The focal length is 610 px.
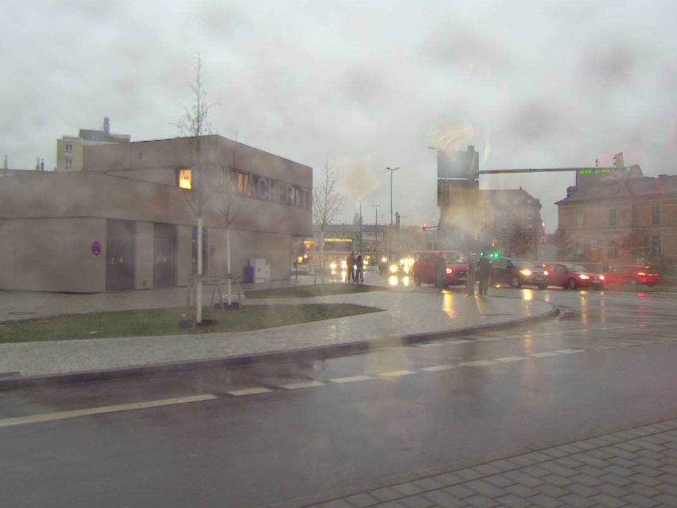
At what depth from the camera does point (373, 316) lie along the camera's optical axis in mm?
14254

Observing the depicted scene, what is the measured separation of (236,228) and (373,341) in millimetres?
23989

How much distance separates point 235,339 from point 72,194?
1596 cm

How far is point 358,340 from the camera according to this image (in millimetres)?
10313

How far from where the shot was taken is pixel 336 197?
88.6ft

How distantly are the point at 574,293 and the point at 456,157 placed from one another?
39.7m

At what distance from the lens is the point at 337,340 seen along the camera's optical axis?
9.90 meters

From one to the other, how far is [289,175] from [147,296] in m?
20.1

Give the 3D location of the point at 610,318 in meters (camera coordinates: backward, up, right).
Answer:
(-60.40, -5.83, 25.78)

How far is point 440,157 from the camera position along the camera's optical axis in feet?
88.0

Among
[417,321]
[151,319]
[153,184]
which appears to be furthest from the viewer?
[153,184]

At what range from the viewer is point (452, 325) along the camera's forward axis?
12.3 meters

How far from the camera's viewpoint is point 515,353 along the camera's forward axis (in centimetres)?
915

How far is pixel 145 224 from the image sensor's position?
85.2 ft

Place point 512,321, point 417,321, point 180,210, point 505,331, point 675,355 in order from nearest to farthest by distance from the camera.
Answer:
point 675,355
point 505,331
point 417,321
point 512,321
point 180,210

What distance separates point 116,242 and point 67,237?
1864 mm

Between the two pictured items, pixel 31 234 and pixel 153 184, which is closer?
pixel 31 234

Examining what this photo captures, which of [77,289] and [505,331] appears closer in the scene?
[505,331]

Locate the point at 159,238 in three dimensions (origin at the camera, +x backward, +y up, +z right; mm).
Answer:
(-27433, 655, -8220)

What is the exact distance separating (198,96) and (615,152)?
22991 mm

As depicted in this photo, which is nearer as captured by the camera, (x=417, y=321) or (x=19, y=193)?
(x=417, y=321)

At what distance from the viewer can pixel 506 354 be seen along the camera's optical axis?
9082 mm

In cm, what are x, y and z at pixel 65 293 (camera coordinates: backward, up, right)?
(-2275, -145, -1050)
